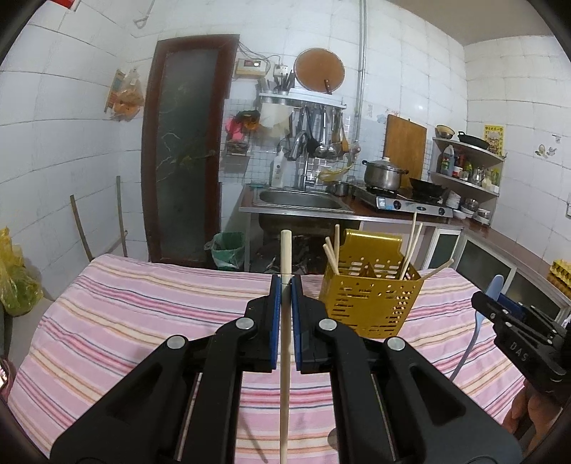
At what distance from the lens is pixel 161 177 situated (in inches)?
56.76

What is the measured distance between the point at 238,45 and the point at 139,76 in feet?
2.566

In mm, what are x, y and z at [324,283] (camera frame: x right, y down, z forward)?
(65, 93, 355)

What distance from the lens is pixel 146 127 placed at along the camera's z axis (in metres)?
1.275

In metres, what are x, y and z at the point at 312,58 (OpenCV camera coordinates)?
(0.191, -1.201, 1.223)

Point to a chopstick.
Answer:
(284, 321)

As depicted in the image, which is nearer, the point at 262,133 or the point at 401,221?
the point at 401,221

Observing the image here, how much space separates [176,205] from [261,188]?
27.29 inches

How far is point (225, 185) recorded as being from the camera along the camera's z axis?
150.5 cm

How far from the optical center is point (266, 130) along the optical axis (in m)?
1.272

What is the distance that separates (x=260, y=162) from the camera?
1471mm

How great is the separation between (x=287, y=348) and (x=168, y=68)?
6.014 ft

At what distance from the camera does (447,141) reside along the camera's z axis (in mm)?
1420

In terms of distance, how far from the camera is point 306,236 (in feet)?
3.856

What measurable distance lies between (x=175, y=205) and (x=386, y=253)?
1574 mm

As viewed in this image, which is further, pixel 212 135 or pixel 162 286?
pixel 212 135

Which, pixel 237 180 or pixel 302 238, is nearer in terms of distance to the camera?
pixel 302 238

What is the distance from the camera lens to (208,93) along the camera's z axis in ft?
4.162
